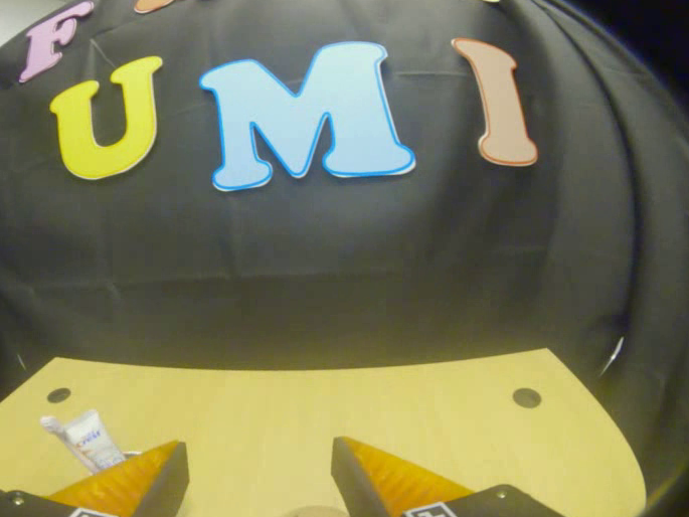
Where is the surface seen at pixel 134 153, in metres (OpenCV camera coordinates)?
(-0.419, -0.273, 0.550)

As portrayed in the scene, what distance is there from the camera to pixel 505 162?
0.535m

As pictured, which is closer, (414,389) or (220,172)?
(414,389)

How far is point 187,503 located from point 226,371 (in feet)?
1.093

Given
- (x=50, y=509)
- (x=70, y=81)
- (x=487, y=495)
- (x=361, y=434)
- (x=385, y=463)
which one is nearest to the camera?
(x=50, y=509)

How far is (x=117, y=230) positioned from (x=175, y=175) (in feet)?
0.637

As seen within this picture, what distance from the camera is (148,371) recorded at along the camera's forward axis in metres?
0.533

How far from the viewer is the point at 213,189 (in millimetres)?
569

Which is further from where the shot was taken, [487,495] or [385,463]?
[385,463]

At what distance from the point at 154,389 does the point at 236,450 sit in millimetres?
242

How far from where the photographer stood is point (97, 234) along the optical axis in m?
0.565

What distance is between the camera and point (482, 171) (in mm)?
542

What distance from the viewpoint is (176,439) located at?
0.351 meters

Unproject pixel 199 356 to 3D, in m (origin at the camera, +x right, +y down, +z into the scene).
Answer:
(-0.315, 0.246, 0.635)

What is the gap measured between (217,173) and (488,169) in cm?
50.3

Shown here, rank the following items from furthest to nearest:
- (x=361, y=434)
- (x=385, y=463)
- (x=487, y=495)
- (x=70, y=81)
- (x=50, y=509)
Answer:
(x=70, y=81) → (x=361, y=434) → (x=385, y=463) → (x=487, y=495) → (x=50, y=509)

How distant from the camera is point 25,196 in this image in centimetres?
51.1

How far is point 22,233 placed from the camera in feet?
1.729

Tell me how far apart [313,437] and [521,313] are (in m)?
0.492

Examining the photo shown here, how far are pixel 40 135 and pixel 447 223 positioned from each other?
3.146 feet

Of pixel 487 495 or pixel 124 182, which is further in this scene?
pixel 124 182

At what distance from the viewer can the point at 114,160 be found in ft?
1.791

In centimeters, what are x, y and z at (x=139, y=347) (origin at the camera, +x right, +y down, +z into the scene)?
(-47.5, 23.3, 62.3)
